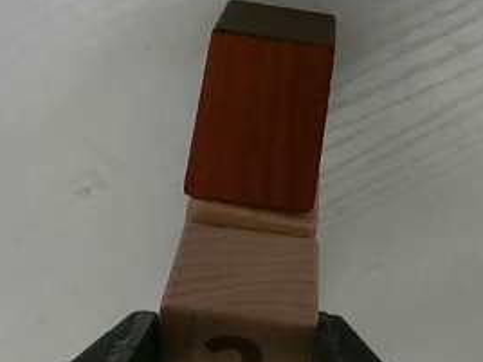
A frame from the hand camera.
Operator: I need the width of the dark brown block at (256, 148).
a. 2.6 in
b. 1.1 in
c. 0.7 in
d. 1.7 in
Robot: b
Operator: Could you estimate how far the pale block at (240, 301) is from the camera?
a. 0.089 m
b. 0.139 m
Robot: b
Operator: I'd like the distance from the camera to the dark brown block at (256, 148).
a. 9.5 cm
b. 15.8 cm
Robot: b
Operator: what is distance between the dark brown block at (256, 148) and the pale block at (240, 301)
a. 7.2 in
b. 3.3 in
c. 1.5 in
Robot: c
